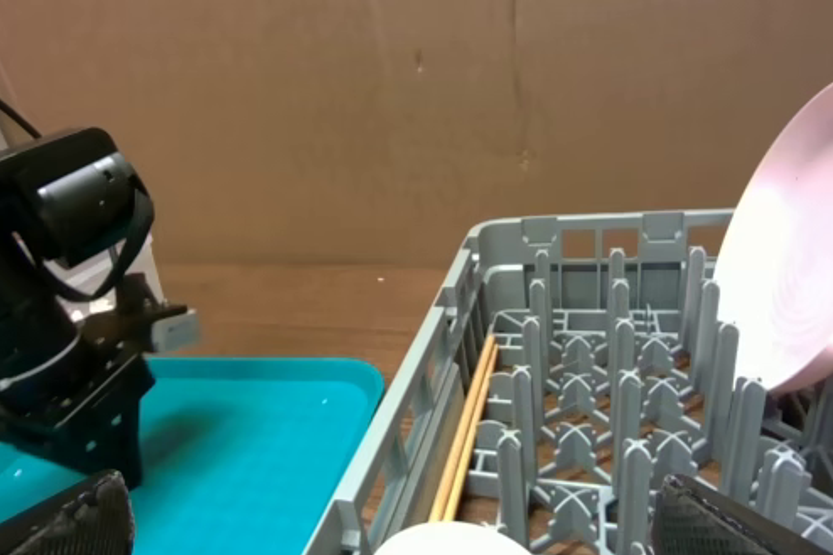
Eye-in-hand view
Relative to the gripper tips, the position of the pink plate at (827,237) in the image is higher.
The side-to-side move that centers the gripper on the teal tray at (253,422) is 0.110 m to the left.
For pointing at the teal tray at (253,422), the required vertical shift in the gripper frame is down.
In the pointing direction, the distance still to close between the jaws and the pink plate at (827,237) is 0.223 m.
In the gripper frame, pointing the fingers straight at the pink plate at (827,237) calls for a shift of 0.245 m to the right and 0.023 m down.
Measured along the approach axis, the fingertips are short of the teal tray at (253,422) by 0.283 m.
